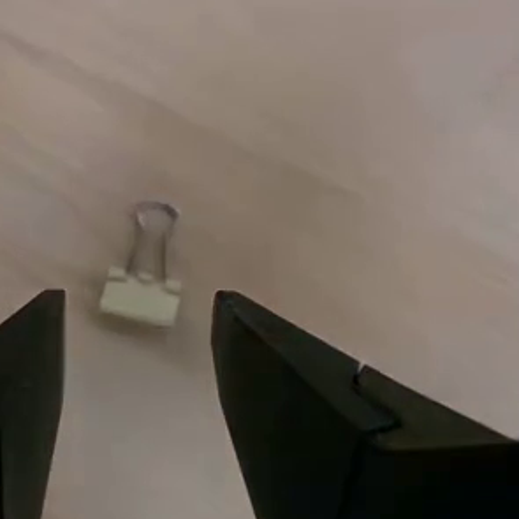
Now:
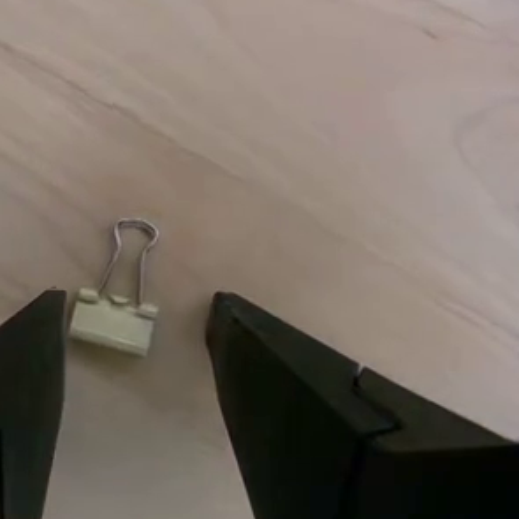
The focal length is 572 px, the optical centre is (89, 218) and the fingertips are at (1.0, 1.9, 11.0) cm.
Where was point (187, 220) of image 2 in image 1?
[210, 197]
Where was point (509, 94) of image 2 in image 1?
out of view
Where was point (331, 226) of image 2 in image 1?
[355, 193]
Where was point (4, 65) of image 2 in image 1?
[24, 61]
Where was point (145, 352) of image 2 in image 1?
[172, 324]
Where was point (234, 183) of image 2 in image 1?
[254, 159]
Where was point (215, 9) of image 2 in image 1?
out of view
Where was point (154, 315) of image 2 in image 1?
[179, 290]
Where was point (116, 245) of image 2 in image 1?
[140, 227]
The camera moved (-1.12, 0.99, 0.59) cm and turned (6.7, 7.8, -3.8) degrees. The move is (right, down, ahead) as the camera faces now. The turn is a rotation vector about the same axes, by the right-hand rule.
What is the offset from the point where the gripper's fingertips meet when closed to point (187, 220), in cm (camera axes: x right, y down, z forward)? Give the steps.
In image 1: (210, 197)
Lens distortion: small
With the camera's turn undone = (210, 197) rotated by (-6.7, -7.8, 3.8) degrees = (130, 269)
Disparity in x = 130 - 187 = -57 px
Pixels from centre = 130 - 89 = 41 px
Depth = (focal length * move right - pixels from centre * move ahead) / disparity = (572 * (-1.12) - 41 * 0.59) / (-57) = (-640.64 - 24.19) / (-57) = -664.83 / (-57) = 11.7 cm
Right of the camera = (x - centre x) * depth / focal length = (187 - 89) * 11.7 / 572 = 2.0 cm
Down from the camera = (y - centre y) * depth / focal length = (220 - 218) * 11.7 / 572 = 0.0 cm
Offset = (right, down, depth) - fingertips = (2.0, 0.0, 11.7) - (1.0, 1.9, 11.0) = (1.0, -1.9, 0.7) cm
Between the fingers? maybe
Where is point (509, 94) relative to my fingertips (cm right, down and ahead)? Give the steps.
In image 1: out of view, so can't triangulate
Depth by eye ~ 10.7 cm
Right of the camera ~ 8.0 cm
Down from the camera ~ -2.4 cm
Offset = (right, down, depth) - fingertips = (8.0, -2.4, 10.7) - (1.0, 1.9, 11.0) = (7.0, -4.3, -0.3) cm
Between the fingers? no
